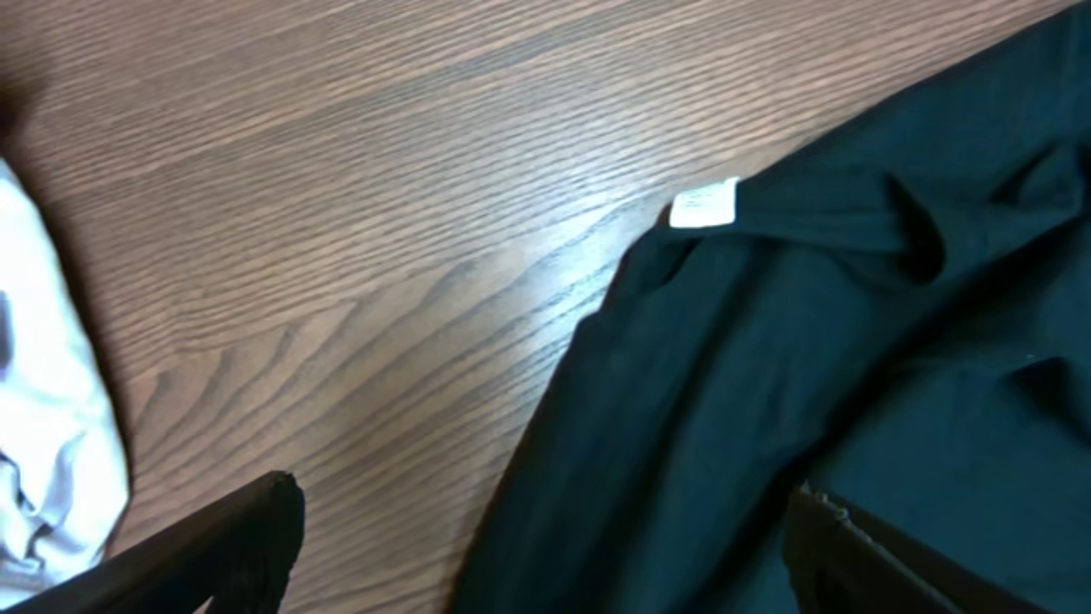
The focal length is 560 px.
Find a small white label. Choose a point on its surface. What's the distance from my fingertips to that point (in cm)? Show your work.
Where the fingertips would meet: pixel (542, 504), depth ~ 9.5 cm
Small white label: pixel (703, 207), depth ~ 24.8 cm
Ahead = object depth - fingertip depth = 24.8 - 9.5 = 15.3 cm
Right of the fingertips ~ 7.1 cm
Down from the fingertips ~ -7.9 cm
Straight-line distance = sqrt(ahead**2 + right**2 + down**2) = sqrt(15.3**2 + 7.1**2 + (-7.9)**2) = 18.6 cm
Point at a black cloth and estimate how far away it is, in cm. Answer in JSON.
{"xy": [836, 341], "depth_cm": 25.8}
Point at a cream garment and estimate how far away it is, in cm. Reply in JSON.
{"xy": [62, 457], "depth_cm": 22.2}
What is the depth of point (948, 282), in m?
0.25
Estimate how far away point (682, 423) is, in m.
0.24
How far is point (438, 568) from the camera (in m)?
0.25
